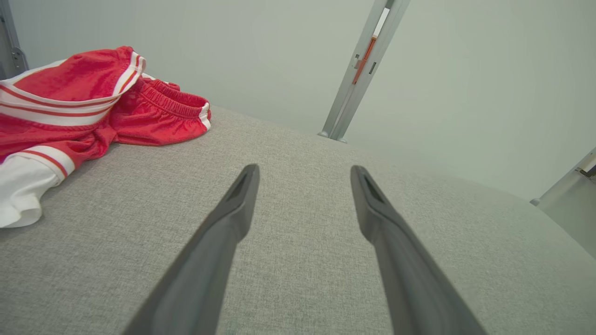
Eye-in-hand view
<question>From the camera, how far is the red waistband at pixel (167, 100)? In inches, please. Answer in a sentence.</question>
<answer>Seen from the camera, the red waistband at pixel (167, 100) lies at a depth of 11.2 in.</answer>
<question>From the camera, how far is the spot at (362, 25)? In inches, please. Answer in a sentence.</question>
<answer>Seen from the camera, the spot at (362, 25) lies at a depth of 23.7 in.</answer>
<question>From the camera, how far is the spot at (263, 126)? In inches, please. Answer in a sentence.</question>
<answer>Seen from the camera, the spot at (263, 126) lies at a depth of 16.8 in.</answer>
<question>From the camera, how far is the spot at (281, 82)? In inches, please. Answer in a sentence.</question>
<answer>Seen from the camera, the spot at (281, 82) lies at a depth of 27.3 in.</answer>
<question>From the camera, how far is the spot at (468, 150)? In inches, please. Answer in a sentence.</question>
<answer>Seen from the camera, the spot at (468, 150) lies at a depth of 31.9 in.</answer>
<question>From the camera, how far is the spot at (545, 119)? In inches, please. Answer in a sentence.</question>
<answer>Seen from the camera, the spot at (545, 119) lies at a depth of 29.0 in.</answer>
